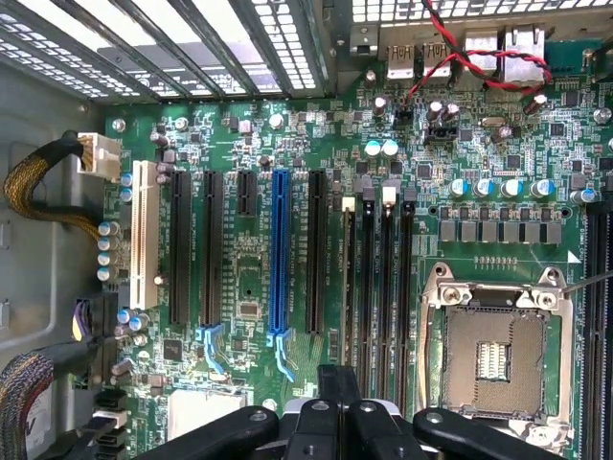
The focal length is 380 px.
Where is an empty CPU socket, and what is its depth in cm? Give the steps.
Position in the image: (492, 358)
Opposite edges: (491, 416), (496, 307)
Size in the image = sqrt((496 - 491)^2 + (416 - 307)^2) = 109 px
True size ≈ 5.9 cm
Depth = focal length * true size / size in the image = 380 * 5.9 / 109 = 20.6 cm
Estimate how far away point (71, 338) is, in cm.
21.8
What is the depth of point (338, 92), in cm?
21.5
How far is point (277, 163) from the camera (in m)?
0.219
